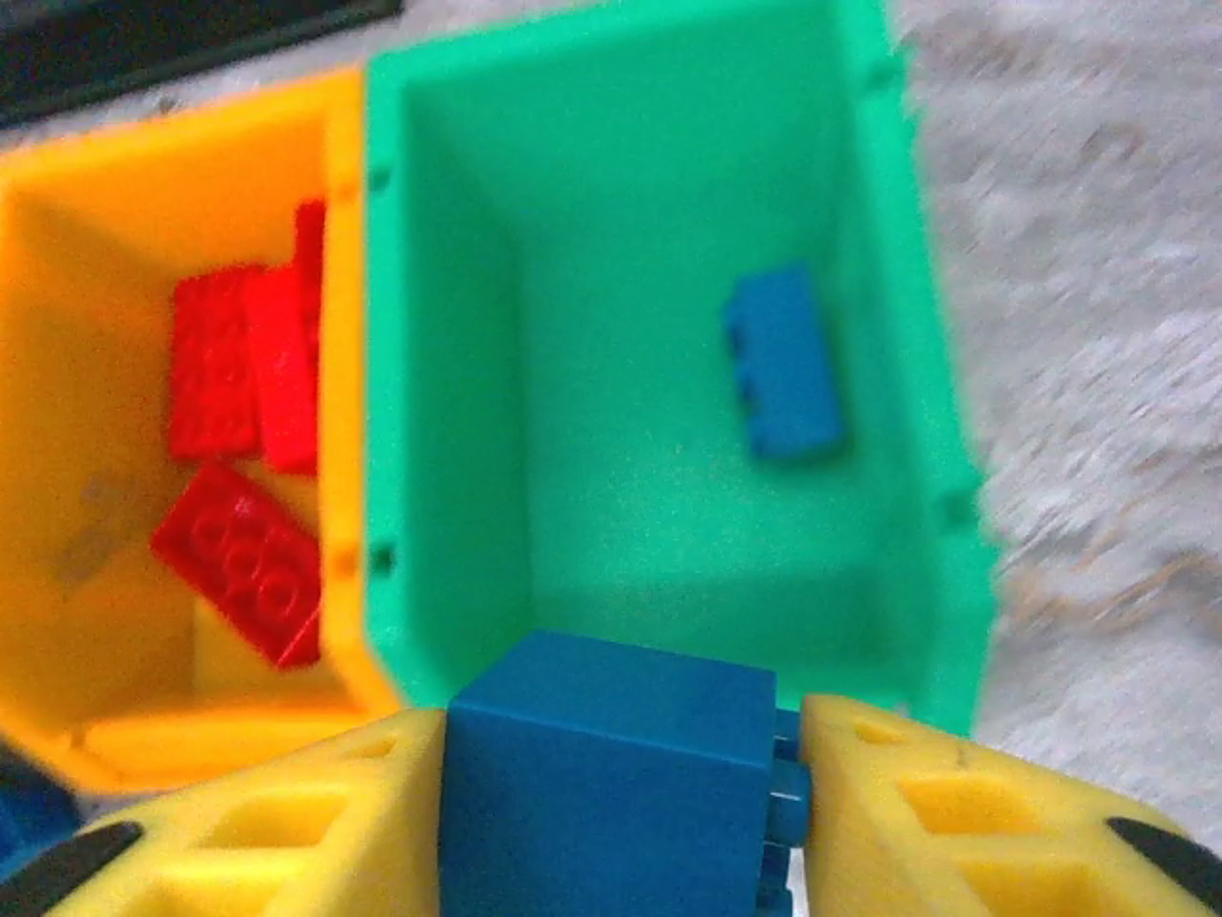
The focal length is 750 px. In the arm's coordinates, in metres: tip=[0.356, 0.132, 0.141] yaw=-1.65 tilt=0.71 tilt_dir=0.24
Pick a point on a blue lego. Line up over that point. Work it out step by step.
Blue lego: at (617, 788)
Where the gripper would land: (622, 741)
Error right in the picture ≈ 0.003 m
Error up in the picture ≈ -0.003 m
Picture right, in the arm's axes = (cos(yaw), sin(yaw)) = (cos(-1.65), sin(-1.65)) = (-0.079, -0.997)
Picture up, in the arm's axes = (-sin(yaw), cos(yaw)) = (0.997, -0.079)
Move = error right × picture right + error up × picture up = 0.003 × (-0.079, -0.997) + (-0.003) × (0.997, -0.079) = (-0.003, -0.003) m
Goal = tip + move = (0.356, 0.132) + (-0.003, -0.003) = (0.353, 0.129) m
Length of the move = √((-0.003)² + (-0.003)²) = 0.004 m
Already lined up (within 0.02 m)? 0.004 < 0.02, so yes
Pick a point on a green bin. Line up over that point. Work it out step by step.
Green bin: at (583, 172)
Where the gripper would land: (622, 741)
Error right in the picture ≈ -0.033 m
Error up in the picture ≈ 0.147 m
Picture right, in the arm's axes = (cos(yaw), sin(yaw)) = (cos(-1.65), sin(-1.65)) = (-0.079, -0.997)
Picture up, in the arm's axes = (-sin(yaw), cos(yaw)) = (0.997, -0.079)
Move = error right × picture right + error up × picture up = -0.033 × (-0.079, -0.997) + 0.147 × (0.997, -0.079) = (0.149, 0.021) m
Goal = tip + move = (0.356, 0.132) + (0.149, 0.021) = (0.505, 0.153) m
Length of the move = √(0.149² + 0.021²) = 0.150 m
Already lined up (within 0.02 m)? 0.150 ≥ 0.02, so no
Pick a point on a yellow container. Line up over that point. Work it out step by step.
Yellow container: at (128, 686)
Where the gripper would land: (622, 741)
Error right in the picture ≈ -0.178 m
Error up in the picture ≈ 0.000 m
Picture right, in the arm's axes = (cos(yaw), sin(yaw)) = (cos(-1.65), sin(-1.65)) = (-0.079, -0.997)
Picture up, in the arm's axes = (-sin(yaw), cos(yaw)) = (0.997, -0.079)
Move = error right × picture right + error up × picture up = -0.178 × (-0.079, -0.997) + 0.000 × (0.997, -0.079) = (0.014, 0.177) m
Goal = tip + move = (0.356, 0.132) + (0.014, 0.177) = (0.370, 0.309) m
Length of the move = √(0.014² + 0.177²) = 0.178 m
Already lined up (within 0.02 m)? 0.178 ≥ 0.02, so no
